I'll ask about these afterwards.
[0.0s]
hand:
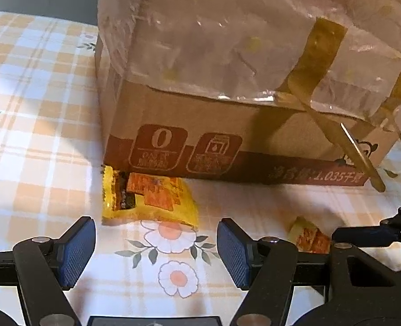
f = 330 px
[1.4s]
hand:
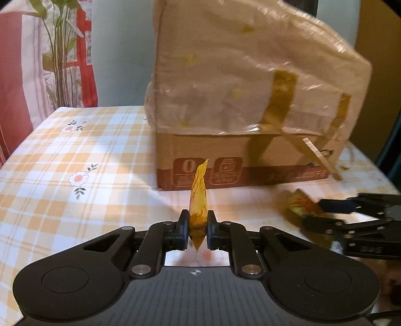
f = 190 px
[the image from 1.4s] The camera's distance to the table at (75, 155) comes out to 0.256 meters.
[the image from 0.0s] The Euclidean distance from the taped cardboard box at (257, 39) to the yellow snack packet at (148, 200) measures 0.125 meters.
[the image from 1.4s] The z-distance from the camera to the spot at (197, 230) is 0.117 meters.
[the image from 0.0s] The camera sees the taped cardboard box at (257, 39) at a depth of 0.187 meters.
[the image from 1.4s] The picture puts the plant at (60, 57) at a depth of 0.380 meters.
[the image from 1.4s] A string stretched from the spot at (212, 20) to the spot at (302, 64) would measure 0.094 meters.
